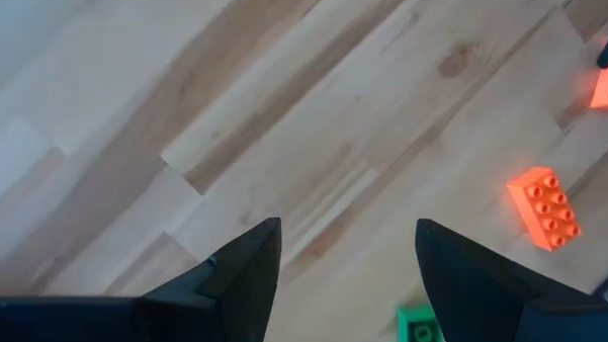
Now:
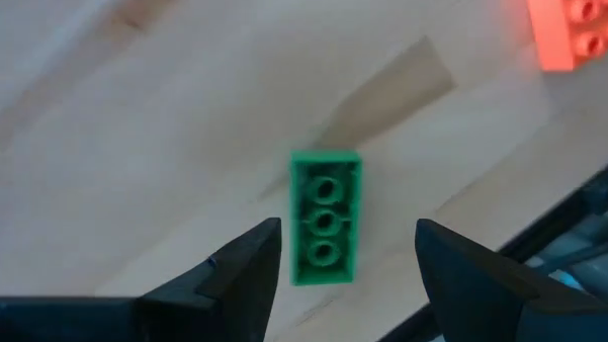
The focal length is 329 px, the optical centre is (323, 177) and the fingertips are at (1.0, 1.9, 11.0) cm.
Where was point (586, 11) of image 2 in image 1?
[544, 209]
